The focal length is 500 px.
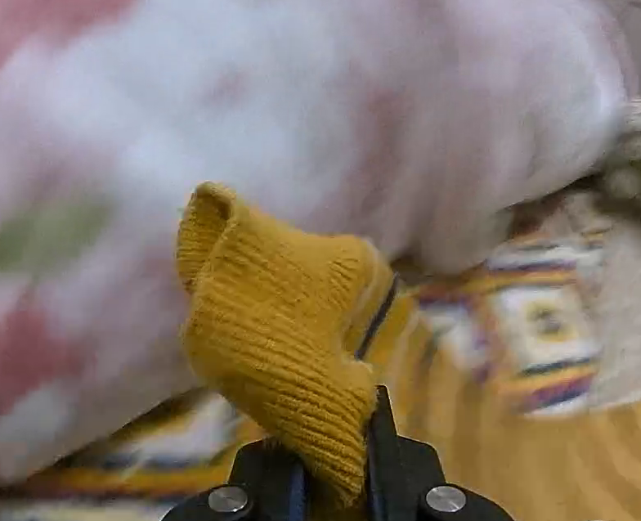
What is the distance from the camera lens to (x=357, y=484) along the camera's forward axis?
83 millimetres

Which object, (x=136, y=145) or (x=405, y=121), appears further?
(x=405, y=121)

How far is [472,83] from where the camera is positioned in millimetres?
268

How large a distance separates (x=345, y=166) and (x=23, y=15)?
181 millimetres

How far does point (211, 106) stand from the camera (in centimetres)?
20.6

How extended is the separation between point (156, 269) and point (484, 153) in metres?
0.20

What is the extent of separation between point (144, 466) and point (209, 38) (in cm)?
21.4

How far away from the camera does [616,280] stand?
0.45 meters

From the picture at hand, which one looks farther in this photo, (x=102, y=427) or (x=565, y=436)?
(x=565, y=436)

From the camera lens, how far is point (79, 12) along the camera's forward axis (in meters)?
0.17

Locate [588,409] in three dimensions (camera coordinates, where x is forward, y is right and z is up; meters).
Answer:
(0.315, 0.192, -0.106)

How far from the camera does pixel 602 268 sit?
0.46 meters

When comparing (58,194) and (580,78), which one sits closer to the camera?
(58,194)

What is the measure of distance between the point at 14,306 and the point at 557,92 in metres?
0.38

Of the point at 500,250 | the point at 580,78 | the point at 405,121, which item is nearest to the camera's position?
the point at 405,121

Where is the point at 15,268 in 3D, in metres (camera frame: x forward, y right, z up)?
(0.165, -0.115, -0.003)

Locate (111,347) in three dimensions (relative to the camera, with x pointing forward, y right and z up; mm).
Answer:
(205, -91, -37)

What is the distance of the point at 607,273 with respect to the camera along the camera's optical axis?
0.45m

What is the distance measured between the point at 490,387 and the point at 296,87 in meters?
0.23

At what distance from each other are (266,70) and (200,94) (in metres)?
0.04

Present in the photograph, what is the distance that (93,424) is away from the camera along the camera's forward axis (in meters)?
0.21

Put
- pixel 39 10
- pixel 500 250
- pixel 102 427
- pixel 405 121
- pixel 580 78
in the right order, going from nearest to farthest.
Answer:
pixel 39 10 < pixel 102 427 < pixel 405 121 < pixel 580 78 < pixel 500 250

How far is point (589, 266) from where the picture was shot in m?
0.46
